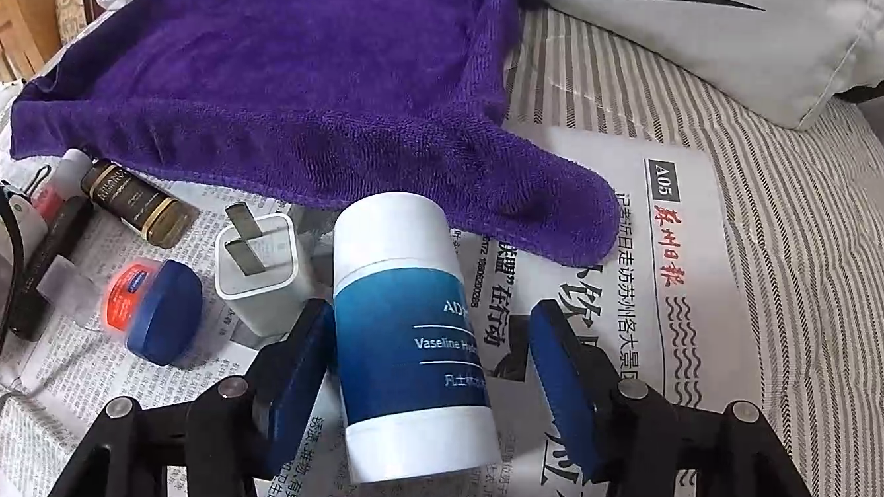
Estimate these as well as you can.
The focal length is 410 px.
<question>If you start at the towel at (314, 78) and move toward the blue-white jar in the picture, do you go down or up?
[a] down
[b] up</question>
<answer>a</answer>
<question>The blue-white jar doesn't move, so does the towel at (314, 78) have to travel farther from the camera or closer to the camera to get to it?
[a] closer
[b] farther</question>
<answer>a</answer>
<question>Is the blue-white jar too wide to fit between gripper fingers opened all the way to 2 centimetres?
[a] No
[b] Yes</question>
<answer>b</answer>
